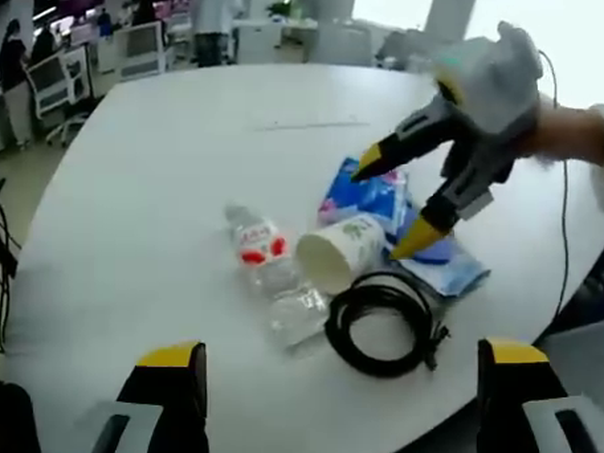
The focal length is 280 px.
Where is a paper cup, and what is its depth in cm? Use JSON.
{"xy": [334, 253], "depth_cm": 26.3}
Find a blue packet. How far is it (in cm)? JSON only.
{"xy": [378, 196], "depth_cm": 37.4}
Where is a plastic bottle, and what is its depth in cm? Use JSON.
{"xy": [298, 306], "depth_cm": 26.6}
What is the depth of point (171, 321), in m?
0.240
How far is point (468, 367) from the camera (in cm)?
25.6
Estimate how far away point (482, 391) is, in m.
0.079
